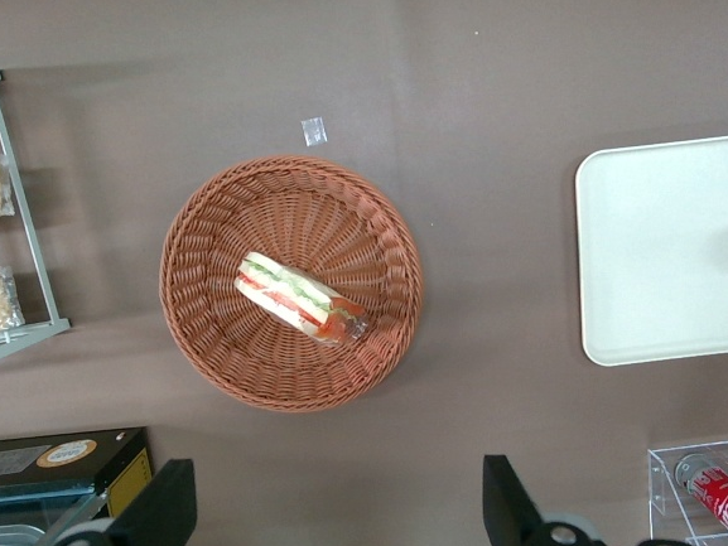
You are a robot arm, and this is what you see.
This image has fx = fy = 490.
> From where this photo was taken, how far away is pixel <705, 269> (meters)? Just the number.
0.589
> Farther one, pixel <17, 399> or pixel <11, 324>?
pixel <17, 399>
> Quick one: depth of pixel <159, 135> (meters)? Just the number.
0.586
